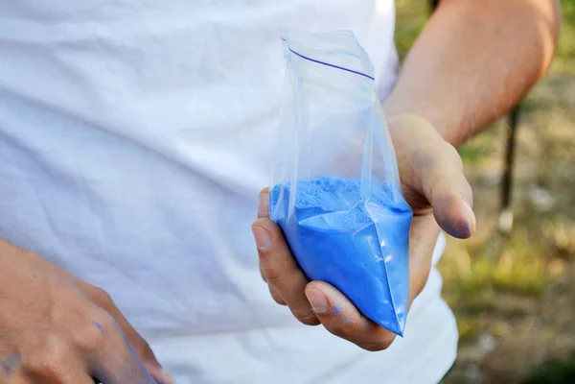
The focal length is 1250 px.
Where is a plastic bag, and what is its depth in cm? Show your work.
Location: (341, 178)
Edges: (310, 34), (376, 322)
Size in the image = sqrt((376 - 310)^2 + (322 - 34)^2) = 295 px
Physical size ≈ 15.0 cm
Distance = focal length * physical size / size in the image = 1250 * 15.0 / 295 = 63.6 cm
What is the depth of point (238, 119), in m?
0.675
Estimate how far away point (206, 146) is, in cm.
67.2
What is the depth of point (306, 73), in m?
0.639
